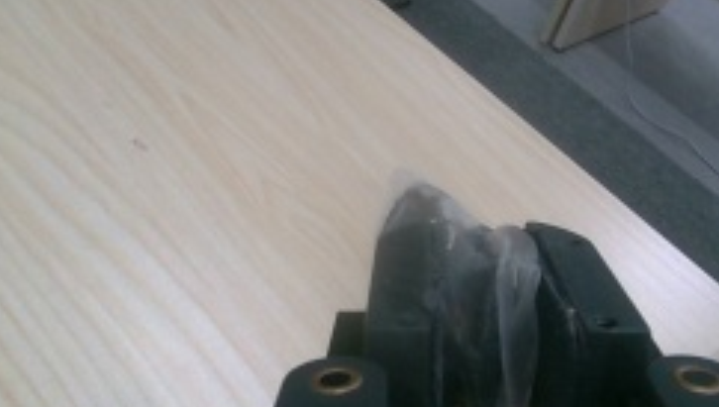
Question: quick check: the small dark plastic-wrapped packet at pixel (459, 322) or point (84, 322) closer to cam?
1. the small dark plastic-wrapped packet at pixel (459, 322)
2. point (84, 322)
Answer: 1.

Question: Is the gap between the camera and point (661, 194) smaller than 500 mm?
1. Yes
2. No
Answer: 2.

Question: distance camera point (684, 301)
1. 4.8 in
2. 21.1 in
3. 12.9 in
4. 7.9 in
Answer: 3.

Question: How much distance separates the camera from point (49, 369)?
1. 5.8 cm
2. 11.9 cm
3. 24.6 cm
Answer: 3.

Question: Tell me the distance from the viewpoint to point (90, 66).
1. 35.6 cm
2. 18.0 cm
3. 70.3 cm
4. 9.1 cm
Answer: 1.

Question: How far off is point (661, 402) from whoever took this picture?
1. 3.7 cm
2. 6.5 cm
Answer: 2.

